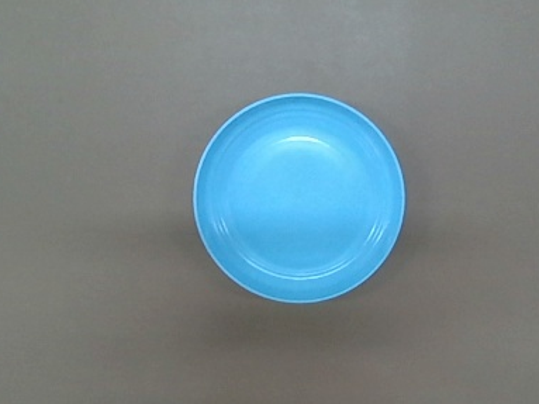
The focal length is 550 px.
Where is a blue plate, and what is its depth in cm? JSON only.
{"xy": [300, 187], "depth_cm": 52.7}
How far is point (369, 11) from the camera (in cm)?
49.2
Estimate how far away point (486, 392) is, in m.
0.583
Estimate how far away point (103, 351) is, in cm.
57.7
